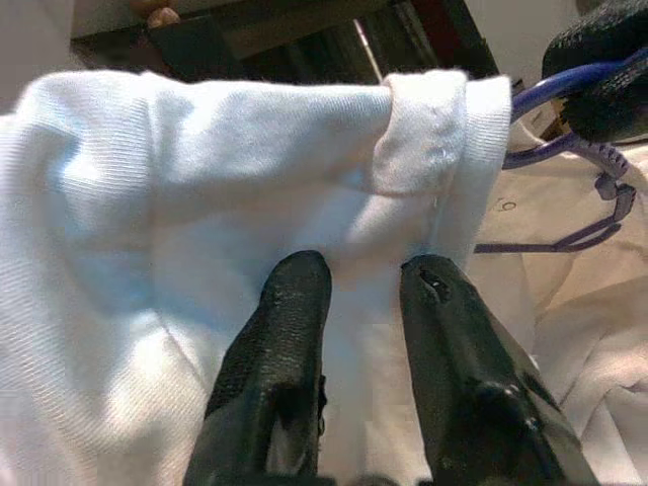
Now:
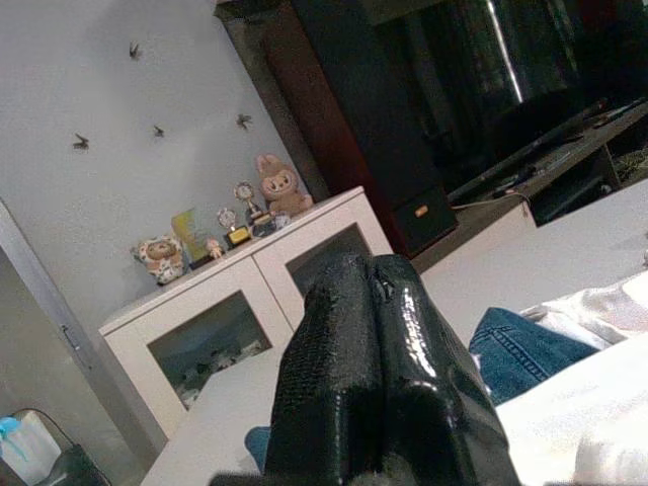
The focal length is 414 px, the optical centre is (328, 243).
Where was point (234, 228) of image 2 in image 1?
hidden
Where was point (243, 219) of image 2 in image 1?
hidden
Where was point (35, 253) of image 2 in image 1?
out of view
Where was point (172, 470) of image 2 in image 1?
out of view
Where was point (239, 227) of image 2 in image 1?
hidden
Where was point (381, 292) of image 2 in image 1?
on the gripper
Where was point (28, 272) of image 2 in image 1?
out of view
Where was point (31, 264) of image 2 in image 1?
out of view
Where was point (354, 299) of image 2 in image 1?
on the gripper
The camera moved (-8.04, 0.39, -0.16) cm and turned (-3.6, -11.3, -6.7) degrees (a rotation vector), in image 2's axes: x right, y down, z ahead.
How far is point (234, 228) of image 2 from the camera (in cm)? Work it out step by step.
Match in image 1: hidden, so can't triangulate
Estimated depth ~ 129.8 cm
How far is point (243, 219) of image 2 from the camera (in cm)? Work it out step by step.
Match in image 1: hidden, so can't triangulate
Estimated depth ~ 134.5 cm
